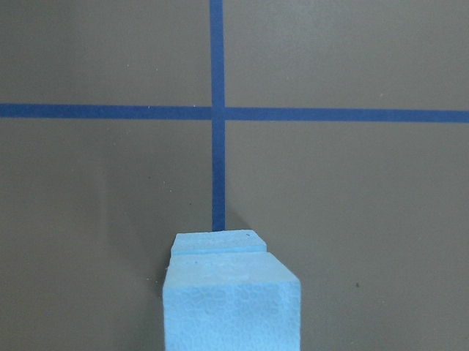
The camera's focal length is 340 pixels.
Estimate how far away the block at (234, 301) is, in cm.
15.4
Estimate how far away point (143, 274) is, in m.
0.255
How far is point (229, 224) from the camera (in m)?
0.262
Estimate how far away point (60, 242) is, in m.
0.248
